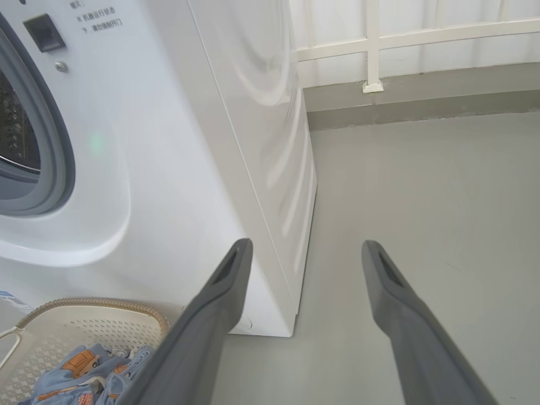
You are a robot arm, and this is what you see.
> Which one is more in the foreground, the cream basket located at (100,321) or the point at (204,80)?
point at (204,80)
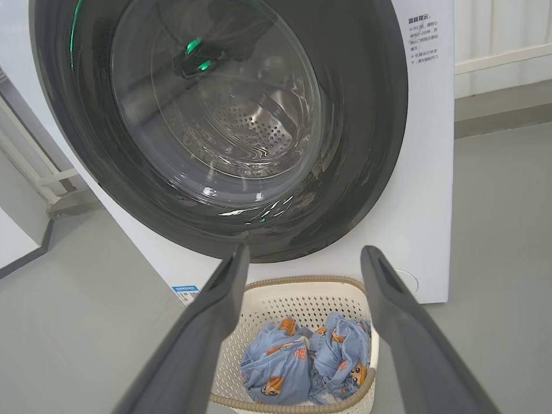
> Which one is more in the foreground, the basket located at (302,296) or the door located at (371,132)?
door
